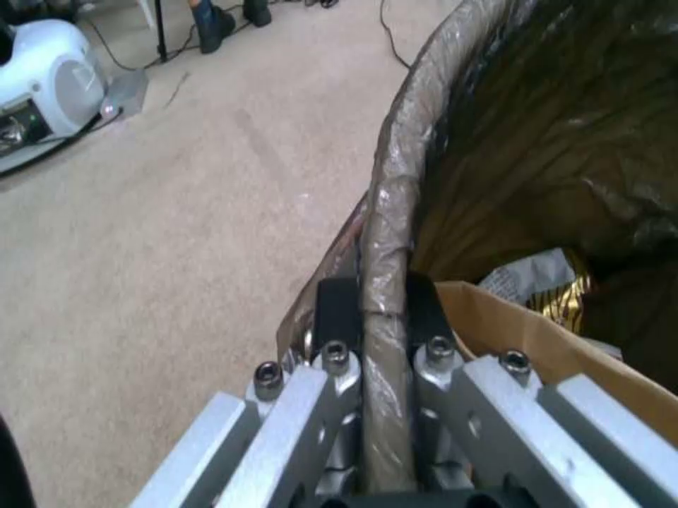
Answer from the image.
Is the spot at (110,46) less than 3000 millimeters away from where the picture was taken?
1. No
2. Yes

2

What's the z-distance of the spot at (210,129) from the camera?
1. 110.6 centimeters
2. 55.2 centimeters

1

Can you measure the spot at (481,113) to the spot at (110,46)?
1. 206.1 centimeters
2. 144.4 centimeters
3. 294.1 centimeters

1

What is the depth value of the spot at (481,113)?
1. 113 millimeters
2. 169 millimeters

2

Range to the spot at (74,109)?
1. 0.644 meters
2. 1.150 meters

2

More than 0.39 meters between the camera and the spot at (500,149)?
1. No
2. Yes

1

